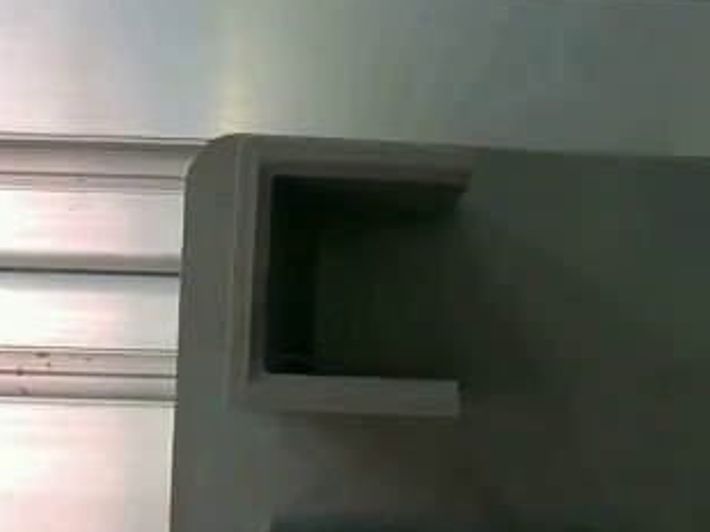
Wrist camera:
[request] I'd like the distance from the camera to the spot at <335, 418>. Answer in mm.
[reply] 164 mm.
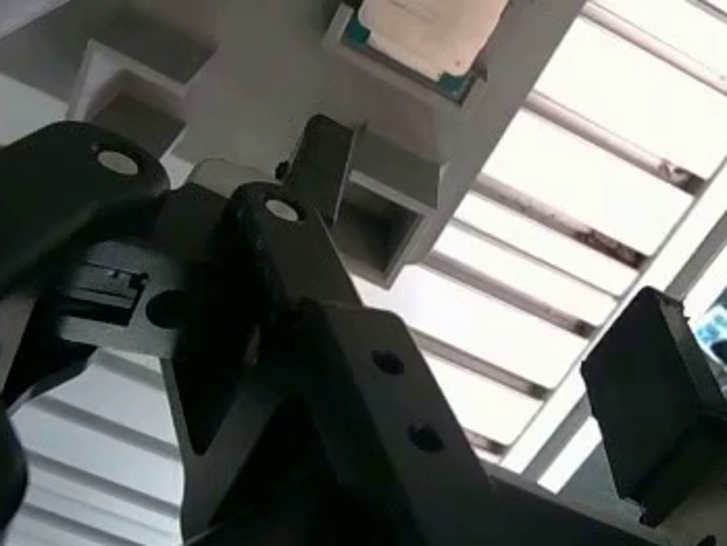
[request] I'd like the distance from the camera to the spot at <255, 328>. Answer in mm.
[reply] 101 mm.
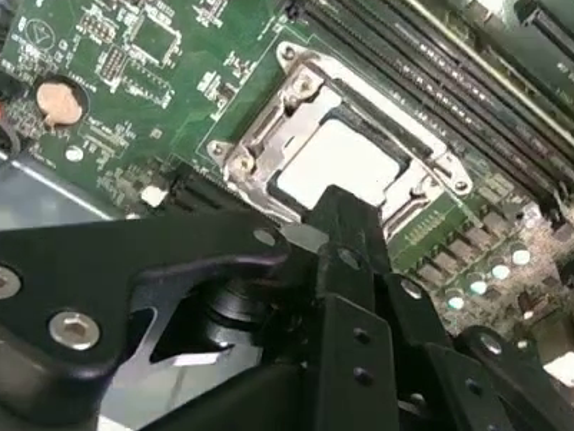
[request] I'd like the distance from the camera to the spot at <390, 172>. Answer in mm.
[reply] 245 mm.
